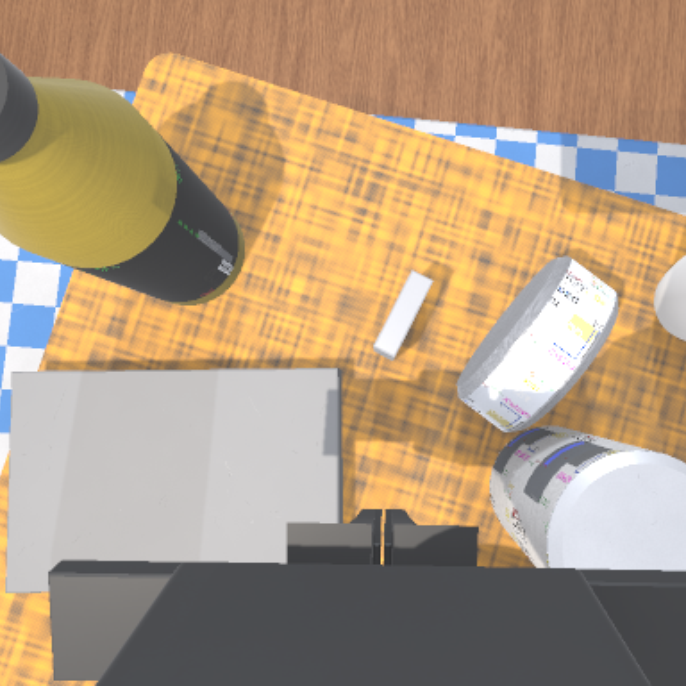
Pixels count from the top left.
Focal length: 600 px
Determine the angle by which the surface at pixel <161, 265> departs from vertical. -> About 0°.
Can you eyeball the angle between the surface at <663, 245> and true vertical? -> About 90°.
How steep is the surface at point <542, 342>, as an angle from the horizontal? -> About 8°.
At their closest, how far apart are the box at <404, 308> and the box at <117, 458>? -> About 2 centimetres.
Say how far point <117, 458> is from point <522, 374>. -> About 20 centimetres.
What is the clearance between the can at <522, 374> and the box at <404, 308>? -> About 3 centimetres.
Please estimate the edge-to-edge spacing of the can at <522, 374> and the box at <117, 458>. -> About 6 centimetres.
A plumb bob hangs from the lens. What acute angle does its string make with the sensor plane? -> About 85°.
